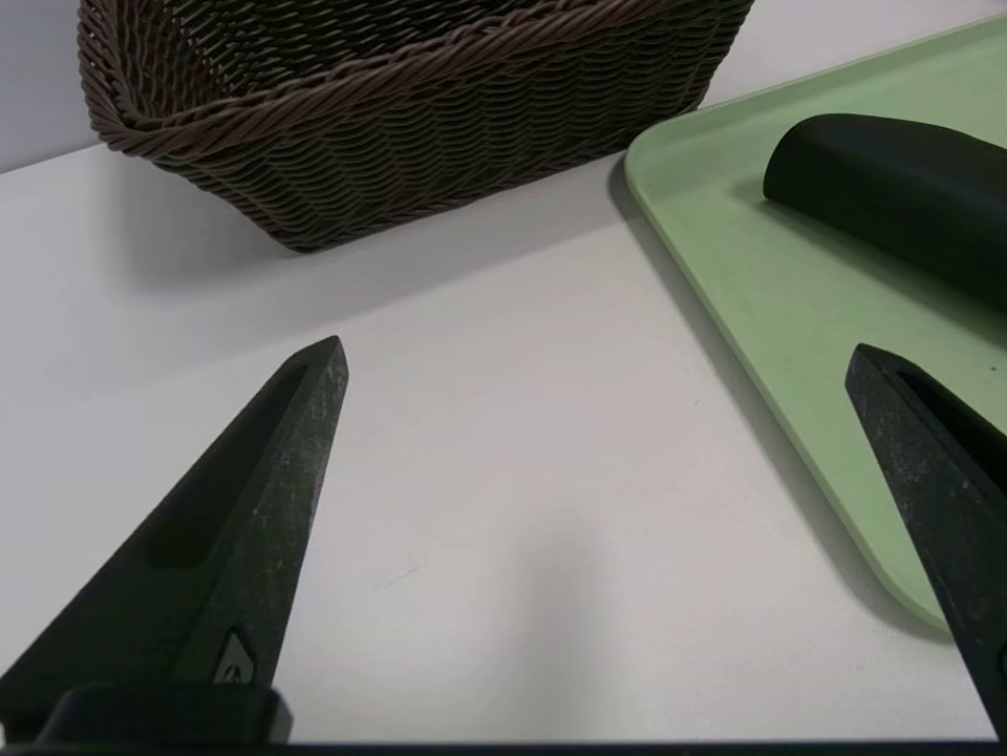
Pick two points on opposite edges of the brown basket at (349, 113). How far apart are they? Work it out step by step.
Real size ≈ 24.1 cm
Edges: (92, 126), (646, 126)
Apparent size = 646 - 92 = 554 px
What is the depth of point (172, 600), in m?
0.068
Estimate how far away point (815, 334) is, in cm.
27.4
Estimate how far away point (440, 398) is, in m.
0.282
